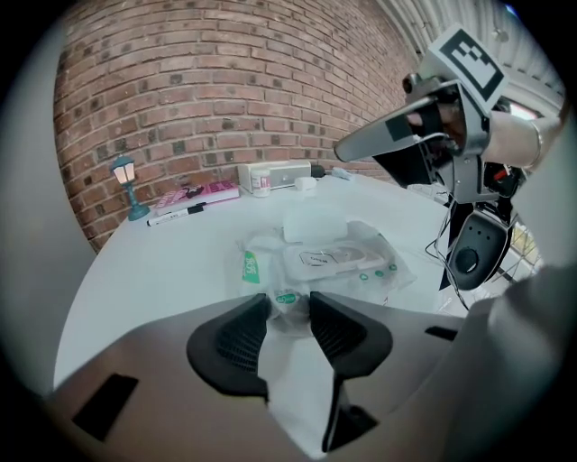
the point at (242,349) depth from viewpoint (centimeters):
7.0
range to the wet wipes pack near (329,263) (centimeters):
12.5
est. distance the point at (314,251) to the wet wipes pack near (329,263) (centimeters):
2.7
